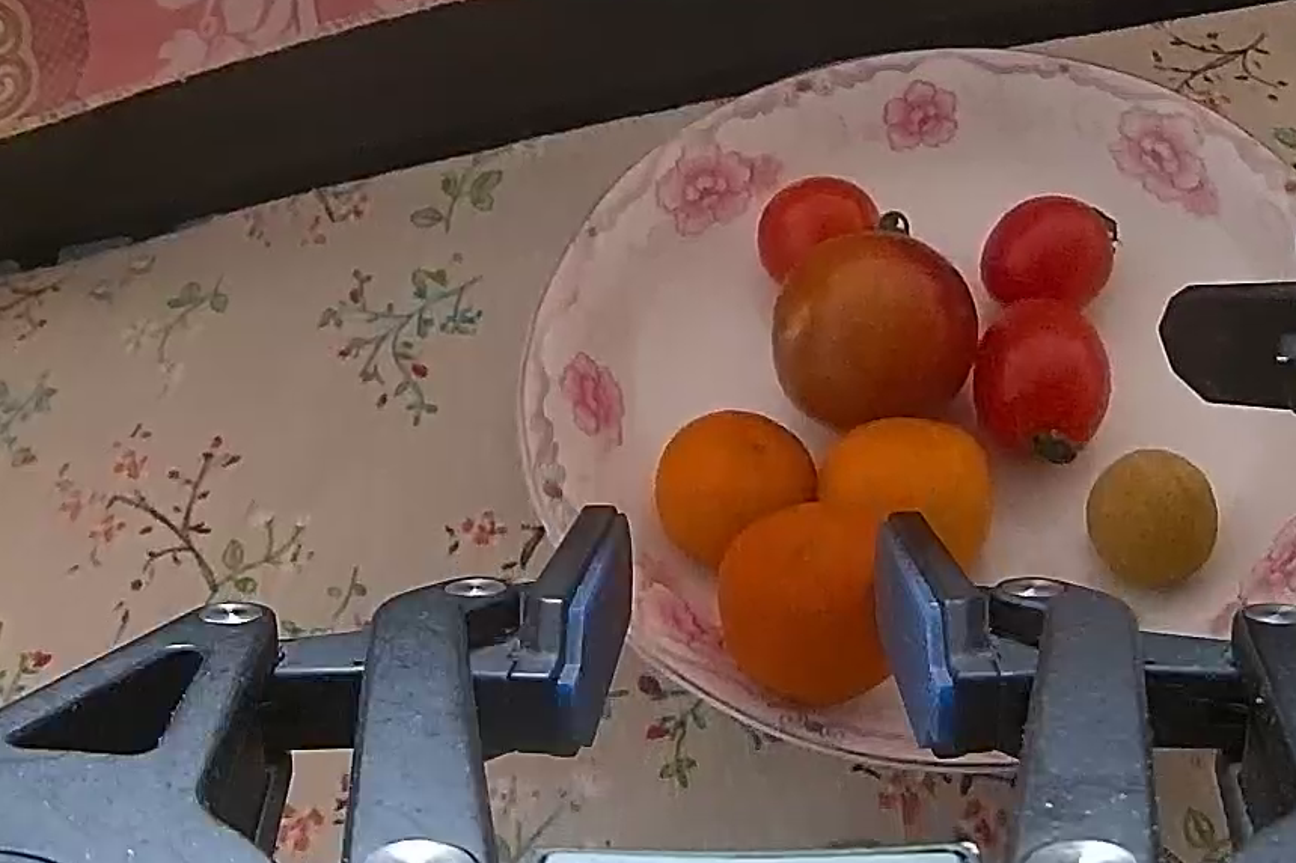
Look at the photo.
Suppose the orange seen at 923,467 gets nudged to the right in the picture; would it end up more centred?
no
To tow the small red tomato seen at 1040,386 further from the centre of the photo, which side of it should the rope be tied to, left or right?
right
